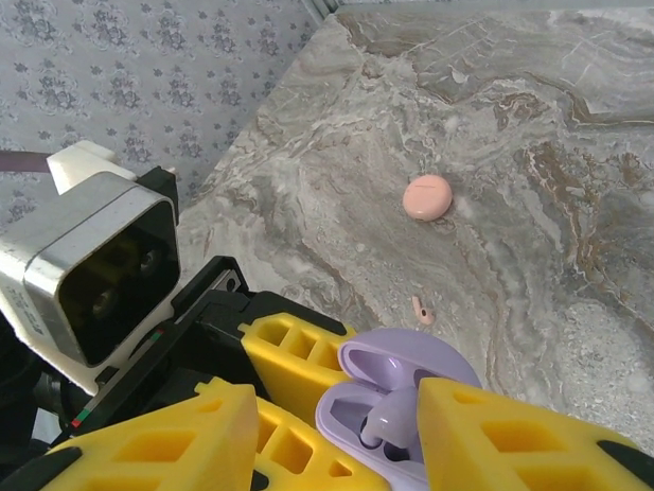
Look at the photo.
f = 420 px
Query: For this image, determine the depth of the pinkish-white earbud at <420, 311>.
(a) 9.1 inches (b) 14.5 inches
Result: b
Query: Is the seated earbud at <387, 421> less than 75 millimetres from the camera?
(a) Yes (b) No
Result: b
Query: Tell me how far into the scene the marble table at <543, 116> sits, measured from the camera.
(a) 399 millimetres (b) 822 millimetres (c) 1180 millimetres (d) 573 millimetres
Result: a
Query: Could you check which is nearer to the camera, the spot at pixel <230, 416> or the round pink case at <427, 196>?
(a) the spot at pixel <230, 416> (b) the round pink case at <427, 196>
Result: a
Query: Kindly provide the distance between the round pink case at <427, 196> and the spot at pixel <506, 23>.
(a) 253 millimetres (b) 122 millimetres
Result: a
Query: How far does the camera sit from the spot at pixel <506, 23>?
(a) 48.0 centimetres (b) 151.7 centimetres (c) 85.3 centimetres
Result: a
